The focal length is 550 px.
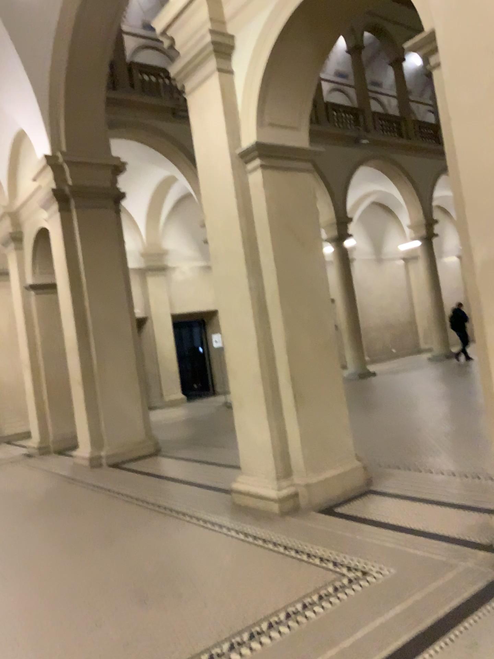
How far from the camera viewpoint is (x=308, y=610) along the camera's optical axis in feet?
10.1

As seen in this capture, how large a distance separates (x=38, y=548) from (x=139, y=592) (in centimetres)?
160

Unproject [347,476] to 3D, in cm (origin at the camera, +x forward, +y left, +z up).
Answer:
(495, -91, -138)

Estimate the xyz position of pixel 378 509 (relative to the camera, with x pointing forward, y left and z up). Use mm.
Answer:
(4559, -1096, -1551)

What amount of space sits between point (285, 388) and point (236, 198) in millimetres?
1739

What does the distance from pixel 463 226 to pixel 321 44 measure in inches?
93.2

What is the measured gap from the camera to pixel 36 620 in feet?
11.2

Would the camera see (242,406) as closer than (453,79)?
No

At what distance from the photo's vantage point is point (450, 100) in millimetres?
3098

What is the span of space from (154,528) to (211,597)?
5.20 ft

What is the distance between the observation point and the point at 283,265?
488 centimetres

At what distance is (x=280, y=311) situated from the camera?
4820 mm

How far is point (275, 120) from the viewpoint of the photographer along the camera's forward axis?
4863 mm

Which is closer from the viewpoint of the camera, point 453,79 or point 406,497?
point 453,79

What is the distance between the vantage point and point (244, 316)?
191 inches

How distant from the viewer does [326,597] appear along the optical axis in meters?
3.18

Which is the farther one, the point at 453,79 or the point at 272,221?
the point at 272,221

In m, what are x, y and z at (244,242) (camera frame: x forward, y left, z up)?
(4.92, 0.01, 0.72)

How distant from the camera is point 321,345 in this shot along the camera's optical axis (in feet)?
16.0

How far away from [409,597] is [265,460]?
2.00 m

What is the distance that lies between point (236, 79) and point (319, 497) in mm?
3721
